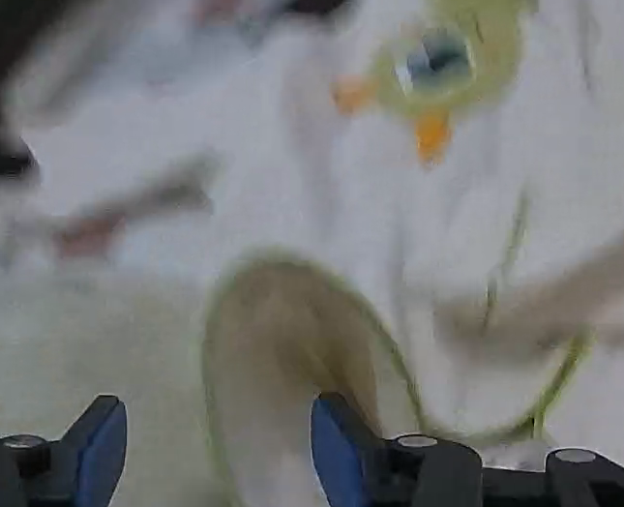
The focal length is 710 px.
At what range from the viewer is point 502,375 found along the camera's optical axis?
313mm

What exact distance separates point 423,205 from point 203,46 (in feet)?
0.985

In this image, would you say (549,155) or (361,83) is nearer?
(549,155)

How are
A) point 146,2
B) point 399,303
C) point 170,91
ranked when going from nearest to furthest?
1. point 399,303
2. point 170,91
3. point 146,2

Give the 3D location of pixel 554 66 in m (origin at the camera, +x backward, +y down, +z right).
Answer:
(-0.404, -0.110, 0.149)

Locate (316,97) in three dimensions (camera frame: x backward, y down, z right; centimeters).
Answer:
(-48.4, -10.7, 0.4)

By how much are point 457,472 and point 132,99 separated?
562 mm

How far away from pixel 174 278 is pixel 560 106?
25.5cm

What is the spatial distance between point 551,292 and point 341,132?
0.612 feet

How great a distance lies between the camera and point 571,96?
38.5cm

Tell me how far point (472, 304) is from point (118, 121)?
1.215 feet

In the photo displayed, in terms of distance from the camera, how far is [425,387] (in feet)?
1.068

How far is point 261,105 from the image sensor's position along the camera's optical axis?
1.661 ft

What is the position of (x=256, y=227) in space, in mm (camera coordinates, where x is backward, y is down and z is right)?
(-438, -16, -34)

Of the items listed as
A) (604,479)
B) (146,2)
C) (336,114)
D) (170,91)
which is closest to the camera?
(604,479)

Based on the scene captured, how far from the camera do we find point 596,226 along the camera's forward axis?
0.332 metres

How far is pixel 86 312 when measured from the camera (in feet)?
1.503

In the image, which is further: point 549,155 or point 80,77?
point 80,77

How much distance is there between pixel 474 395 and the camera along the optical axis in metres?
0.313

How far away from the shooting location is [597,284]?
31.4 cm

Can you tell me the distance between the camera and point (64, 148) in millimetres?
600

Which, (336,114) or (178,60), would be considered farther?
(178,60)

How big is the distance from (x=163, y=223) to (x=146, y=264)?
1.29 inches
